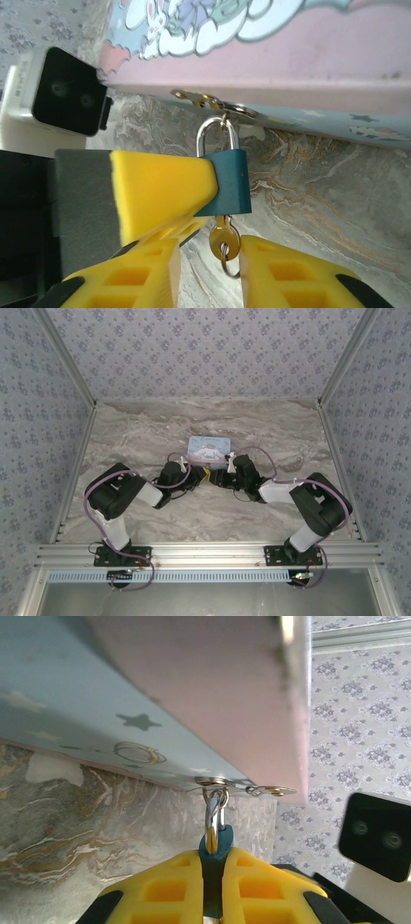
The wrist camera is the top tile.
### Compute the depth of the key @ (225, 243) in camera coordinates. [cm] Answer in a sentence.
The key @ (225, 243) appears at a camera distance of 9.1 cm.

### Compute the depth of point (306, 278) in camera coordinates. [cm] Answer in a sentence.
Point (306, 278) appears at a camera distance of 6.8 cm.

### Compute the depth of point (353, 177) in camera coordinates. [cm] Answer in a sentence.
Point (353, 177) appears at a camera distance of 11.1 cm.

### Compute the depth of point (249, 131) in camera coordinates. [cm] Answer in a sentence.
Point (249, 131) appears at a camera distance of 15.9 cm.

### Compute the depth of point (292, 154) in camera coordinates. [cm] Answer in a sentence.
Point (292, 154) appears at a camera distance of 13.5 cm.

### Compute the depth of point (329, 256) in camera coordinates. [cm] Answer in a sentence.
Point (329, 256) appears at a camera distance of 11.4 cm.

